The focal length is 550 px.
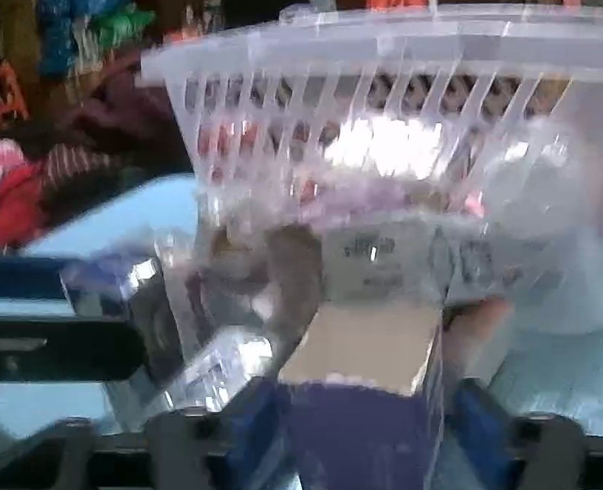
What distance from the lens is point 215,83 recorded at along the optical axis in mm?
259

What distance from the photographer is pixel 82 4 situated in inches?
110.68

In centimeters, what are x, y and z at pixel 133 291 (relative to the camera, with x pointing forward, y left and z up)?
(17.4, 5.5, -1.5)

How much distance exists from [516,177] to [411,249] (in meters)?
0.072

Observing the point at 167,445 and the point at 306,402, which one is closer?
the point at 167,445

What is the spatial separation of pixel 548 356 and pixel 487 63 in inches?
4.77

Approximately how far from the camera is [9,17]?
121.82 inches

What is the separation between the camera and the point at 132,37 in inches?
114.20

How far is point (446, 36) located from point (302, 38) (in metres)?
0.066

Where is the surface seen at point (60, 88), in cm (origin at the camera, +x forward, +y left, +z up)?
(306.9, 149.8, 95.0)

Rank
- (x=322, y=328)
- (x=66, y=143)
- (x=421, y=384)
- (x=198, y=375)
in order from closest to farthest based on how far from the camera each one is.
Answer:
(x=421, y=384)
(x=322, y=328)
(x=198, y=375)
(x=66, y=143)

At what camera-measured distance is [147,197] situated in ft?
1.641

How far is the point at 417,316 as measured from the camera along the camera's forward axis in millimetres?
135

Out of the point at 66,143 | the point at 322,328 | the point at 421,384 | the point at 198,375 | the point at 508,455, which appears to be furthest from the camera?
the point at 66,143

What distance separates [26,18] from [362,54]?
3.679 metres

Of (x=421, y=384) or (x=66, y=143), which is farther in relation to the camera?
(x=66, y=143)

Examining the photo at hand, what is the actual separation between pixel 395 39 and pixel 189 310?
0.120 m

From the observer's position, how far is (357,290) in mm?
145

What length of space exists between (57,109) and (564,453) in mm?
3567

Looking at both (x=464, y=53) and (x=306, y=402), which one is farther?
(x=464, y=53)

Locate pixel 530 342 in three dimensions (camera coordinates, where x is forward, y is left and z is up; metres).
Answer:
(0.218, -0.097, -0.042)

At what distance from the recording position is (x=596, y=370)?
0.635ft

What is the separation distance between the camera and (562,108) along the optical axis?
0.171m
